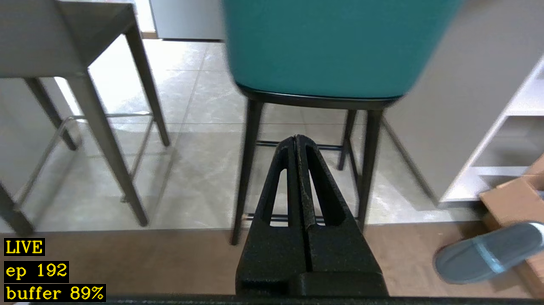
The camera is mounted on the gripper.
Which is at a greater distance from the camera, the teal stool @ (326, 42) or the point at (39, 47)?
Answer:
The point at (39, 47).
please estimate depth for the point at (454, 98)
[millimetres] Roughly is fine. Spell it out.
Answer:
Eight hundred forty-two millimetres.
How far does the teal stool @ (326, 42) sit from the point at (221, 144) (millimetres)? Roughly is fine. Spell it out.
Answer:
Eight hundred ninety-one millimetres.
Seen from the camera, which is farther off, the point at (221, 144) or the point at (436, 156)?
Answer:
The point at (221, 144).
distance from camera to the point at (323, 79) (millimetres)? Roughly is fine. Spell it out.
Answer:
Four hundred seventy-eight millimetres.
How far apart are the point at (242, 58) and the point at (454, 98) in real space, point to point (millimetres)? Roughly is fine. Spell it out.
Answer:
Seven hundred nineteen millimetres.
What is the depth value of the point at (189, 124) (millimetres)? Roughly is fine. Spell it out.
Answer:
One thousand three hundred forty-two millimetres.
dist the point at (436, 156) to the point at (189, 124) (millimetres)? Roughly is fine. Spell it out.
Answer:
One thousand sixty-six millimetres.
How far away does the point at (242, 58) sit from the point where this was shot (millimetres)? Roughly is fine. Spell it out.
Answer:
Four hundred seventy millimetres.
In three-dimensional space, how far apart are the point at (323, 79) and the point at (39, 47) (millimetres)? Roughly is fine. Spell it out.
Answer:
Five hundred twenty-nine millimetres.
